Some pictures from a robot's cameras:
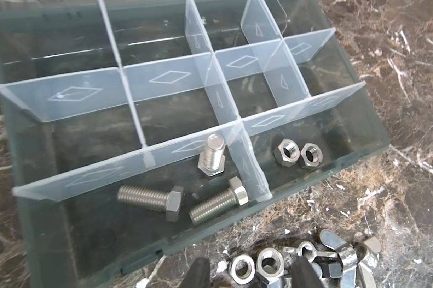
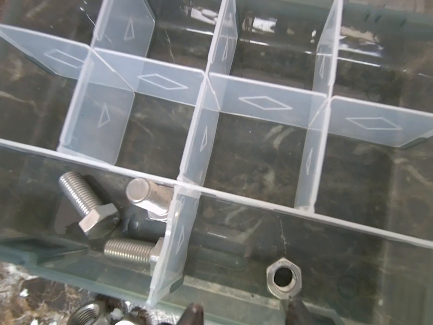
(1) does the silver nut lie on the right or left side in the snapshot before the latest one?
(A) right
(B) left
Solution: (A)
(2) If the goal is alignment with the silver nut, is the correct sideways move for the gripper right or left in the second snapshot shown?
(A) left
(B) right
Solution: (B)
